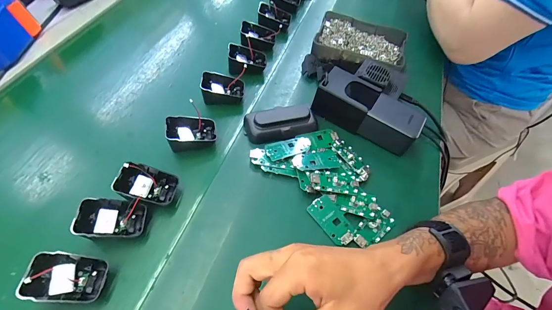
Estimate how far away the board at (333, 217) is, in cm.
35.6
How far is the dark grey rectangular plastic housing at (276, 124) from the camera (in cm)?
42.7
